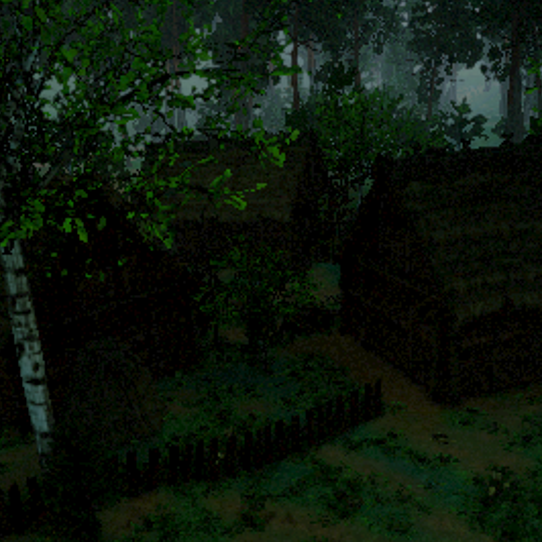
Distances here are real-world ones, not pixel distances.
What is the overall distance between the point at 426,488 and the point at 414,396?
5.80 meters

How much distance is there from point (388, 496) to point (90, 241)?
13465 mm

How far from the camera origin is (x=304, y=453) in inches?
784

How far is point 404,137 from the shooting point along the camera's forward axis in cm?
7921

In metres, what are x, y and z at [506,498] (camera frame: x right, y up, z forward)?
(6.11, -6.07, 17.30)

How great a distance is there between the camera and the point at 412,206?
23.4 meters

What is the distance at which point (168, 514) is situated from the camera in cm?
1620

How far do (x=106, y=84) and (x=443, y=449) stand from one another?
14005 millimetres

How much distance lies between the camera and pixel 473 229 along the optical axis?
23.4 meters

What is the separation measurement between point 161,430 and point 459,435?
9464mm

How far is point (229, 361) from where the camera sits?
2732 cm

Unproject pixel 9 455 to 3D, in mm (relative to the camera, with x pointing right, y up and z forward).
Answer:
(-8234, -5809, 19182)

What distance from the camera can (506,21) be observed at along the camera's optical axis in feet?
237

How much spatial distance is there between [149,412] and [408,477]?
27.0ft

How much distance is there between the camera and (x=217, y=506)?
17.1 m

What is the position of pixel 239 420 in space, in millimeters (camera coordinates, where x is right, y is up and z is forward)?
(-1194, -5375, 22571)

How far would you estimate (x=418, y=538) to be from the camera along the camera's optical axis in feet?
51.8
